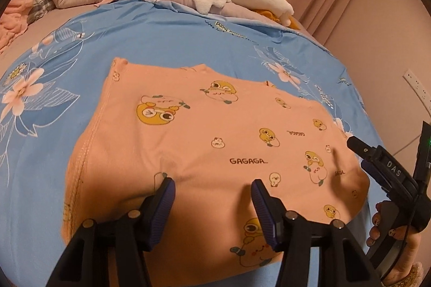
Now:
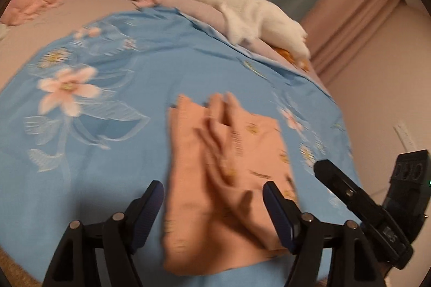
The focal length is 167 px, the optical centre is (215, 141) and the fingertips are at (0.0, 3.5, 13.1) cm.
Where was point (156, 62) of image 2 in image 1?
[102, 43]
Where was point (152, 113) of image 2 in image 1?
[86, 90]
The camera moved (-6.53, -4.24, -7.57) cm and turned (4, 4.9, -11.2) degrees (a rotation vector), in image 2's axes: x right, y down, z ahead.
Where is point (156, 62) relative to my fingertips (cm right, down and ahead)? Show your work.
In image 1: (102, 43)
Lens distortion: too large to triangulate
Depth by eye ≈ 27.5 cm
Right of the camera ≈ -11.0 cm
Down from the camera ≈ -14.9 cm
Offset = (right, down, depth) − fingertips = (-11.0, -14.9, 27.5) − (0.0, 3.5, 13.1) = (-11.0, -18.4, 14.4) cm
If I closed now, would that point be between the fingertips? no
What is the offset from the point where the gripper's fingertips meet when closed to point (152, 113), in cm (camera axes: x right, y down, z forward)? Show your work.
In image 1: (86, 90)
Lens distortion: too large to triangulate
Depth by eye ≈ 21.2 cm
Right of the camera ≈ -8.5 cm
Down from the camera ≈ -3.7 cm
Offset = (right, down, depth) − fingertips = (-8.5, -3.7, 21.2) − (0.0, 3.5, 13.1) = (-8.5, -7.2, 8.1) cm
If I closed now, would that point be between the fingertips? no
